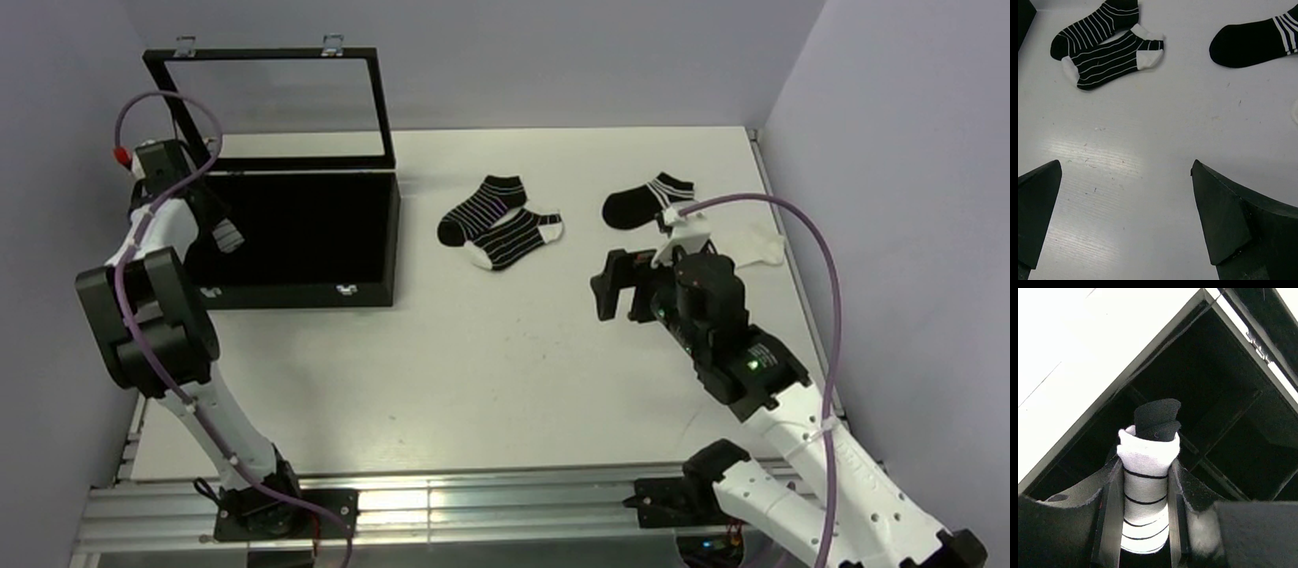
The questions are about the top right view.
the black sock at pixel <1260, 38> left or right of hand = right
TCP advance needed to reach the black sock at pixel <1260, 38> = 29.9 centimetres
